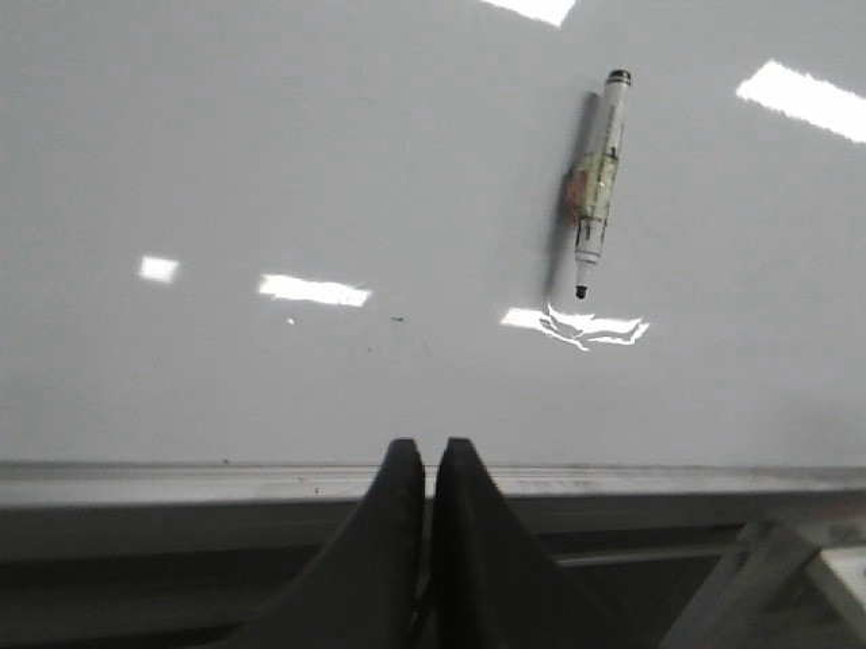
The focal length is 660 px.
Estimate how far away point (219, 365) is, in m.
0.306
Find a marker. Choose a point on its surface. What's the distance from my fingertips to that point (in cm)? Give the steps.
Where the fingertips would meet: pixel (431, 486), depth ≈ 11.6 cm
Marker: pixel (590, 183), depth ≈ 37.4 cm
Ahead = object depth - fingertip depth = 37.4 - 11.6 = 25.8 cm
Right of the fingertips ≈ 8.8 cm
Down from the fingertips ≈ -9.7 cm
Total distance = √(ahead² + right² + down²) = √(25.8² + 8.8² + (-9.7)²) = 28.9 cm
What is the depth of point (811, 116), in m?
0.481
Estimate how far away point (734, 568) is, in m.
0.596
